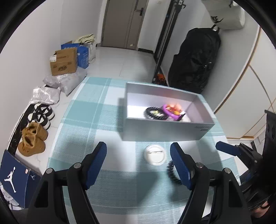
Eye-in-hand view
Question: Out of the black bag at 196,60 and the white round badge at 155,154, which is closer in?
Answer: the white round badge

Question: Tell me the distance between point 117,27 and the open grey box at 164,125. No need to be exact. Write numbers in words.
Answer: two thousand four hundred seventy-five millimetres

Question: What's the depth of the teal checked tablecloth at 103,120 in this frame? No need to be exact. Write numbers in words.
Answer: two hundred five millimetres

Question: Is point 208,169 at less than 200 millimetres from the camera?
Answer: yes

